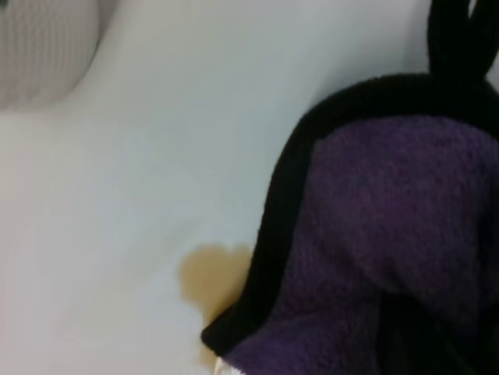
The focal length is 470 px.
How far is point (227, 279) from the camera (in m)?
0.15
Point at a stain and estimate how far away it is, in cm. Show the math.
Position in the image: (211, 273)
Opposite edges: (185, 300), (249, 247)
Span in the image = √((249 - 185)² + (300 - 247)²) = 83 px
Real span ≈ 2.7 cm
Distance from the camera = focal length × real span / span in the image = 470 × 2.7 / 83 = 15.3 cm
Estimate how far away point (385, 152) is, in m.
0.11
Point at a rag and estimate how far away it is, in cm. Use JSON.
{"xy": [391, 226], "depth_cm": 11.2}
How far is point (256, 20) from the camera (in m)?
0.14
